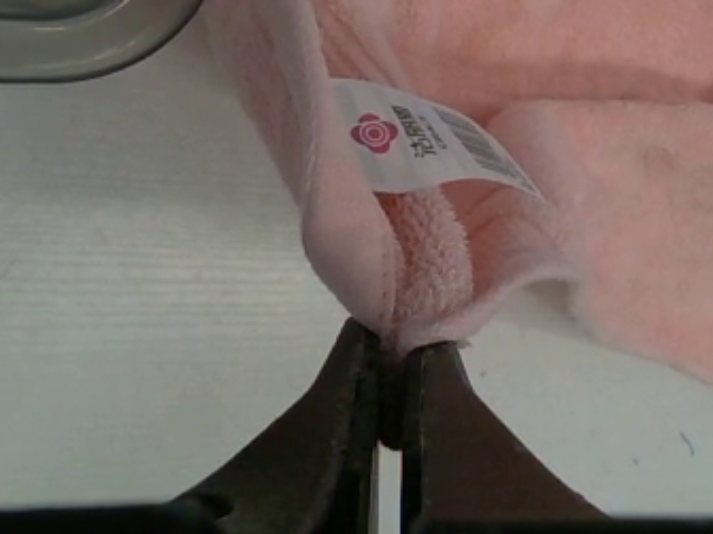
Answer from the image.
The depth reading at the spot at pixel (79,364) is 31 centimeters.
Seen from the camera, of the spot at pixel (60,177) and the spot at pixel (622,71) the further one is the spot at pixel (622,71).
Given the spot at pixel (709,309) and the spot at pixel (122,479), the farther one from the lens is the spot at pixel (709,309).
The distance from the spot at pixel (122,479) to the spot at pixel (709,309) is 32 centimeters.
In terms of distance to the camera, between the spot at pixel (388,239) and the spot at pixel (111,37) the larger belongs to the spot at pixel (111,37).
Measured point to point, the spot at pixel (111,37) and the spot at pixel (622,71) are 27 centimeters apart.
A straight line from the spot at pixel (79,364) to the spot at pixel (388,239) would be 20 centimeters long.
